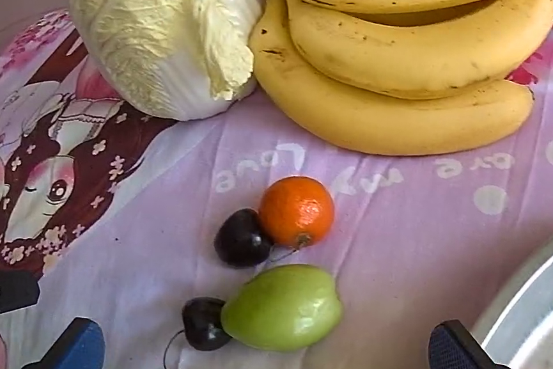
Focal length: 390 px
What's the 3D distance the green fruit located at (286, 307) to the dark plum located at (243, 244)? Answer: 4.4 cm.
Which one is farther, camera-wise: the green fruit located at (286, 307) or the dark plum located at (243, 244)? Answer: The dark plum.
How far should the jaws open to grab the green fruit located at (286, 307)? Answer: 3.7 cm.
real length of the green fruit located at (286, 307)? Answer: 5.3 cm.
